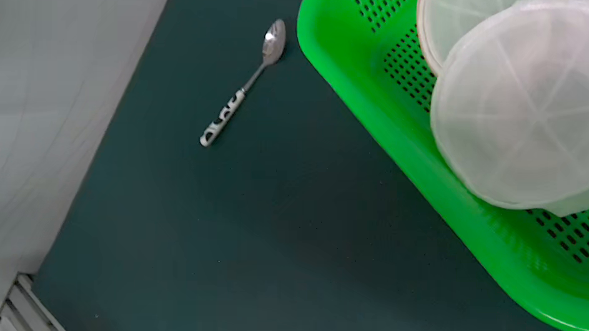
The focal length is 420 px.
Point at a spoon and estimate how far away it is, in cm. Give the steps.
Pixel: (274, 40)
Edges: (209, 145), (285, 26)
Span in pixels = sqrt((285 - 209)^2 + (145 - 26)^2) = 141 px
Actual span: about 17.4 cm
Depth = focal length * actual span / span in pixels = 420 * 17.4 / 141 = 51.8 cm
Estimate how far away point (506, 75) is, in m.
0.34
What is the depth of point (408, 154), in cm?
30.3
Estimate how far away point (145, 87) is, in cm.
69.0
